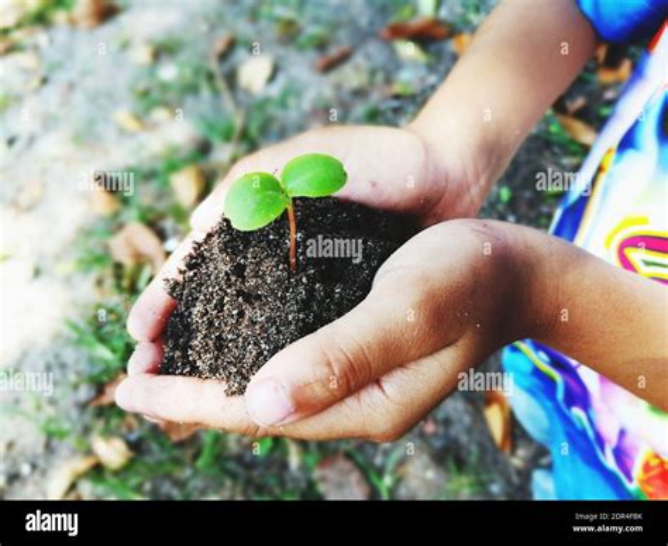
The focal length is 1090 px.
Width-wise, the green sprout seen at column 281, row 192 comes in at 4.7 centimeters.
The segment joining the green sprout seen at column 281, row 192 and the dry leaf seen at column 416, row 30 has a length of 32.0 centimeters.
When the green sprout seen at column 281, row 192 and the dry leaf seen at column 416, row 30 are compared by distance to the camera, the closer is the green sprout.
